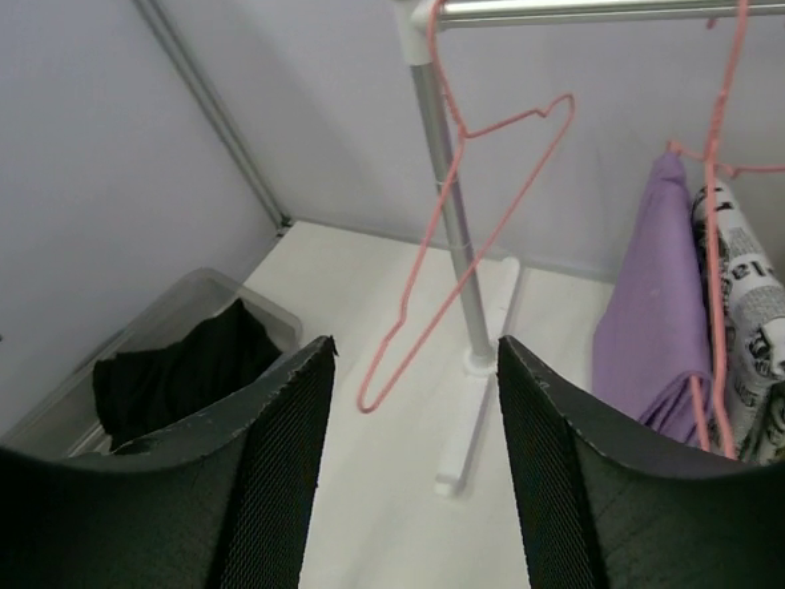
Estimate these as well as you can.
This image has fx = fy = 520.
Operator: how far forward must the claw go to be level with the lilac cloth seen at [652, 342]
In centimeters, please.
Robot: about 13.3 cm
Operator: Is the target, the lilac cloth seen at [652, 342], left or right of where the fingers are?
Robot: right
